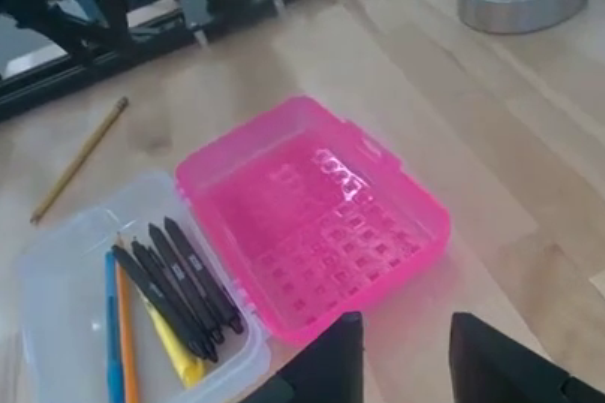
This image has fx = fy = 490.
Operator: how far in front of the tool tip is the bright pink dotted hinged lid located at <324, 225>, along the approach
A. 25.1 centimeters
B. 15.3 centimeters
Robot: A. 25.1 centimeters
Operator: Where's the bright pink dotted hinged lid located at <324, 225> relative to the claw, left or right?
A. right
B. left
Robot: B. left
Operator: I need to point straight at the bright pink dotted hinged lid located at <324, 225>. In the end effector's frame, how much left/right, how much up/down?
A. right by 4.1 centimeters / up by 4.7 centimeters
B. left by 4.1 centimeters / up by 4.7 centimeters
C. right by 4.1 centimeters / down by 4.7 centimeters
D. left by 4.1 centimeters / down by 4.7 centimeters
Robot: D. left by 4.1 centimeters / down by 4.7 centimeters
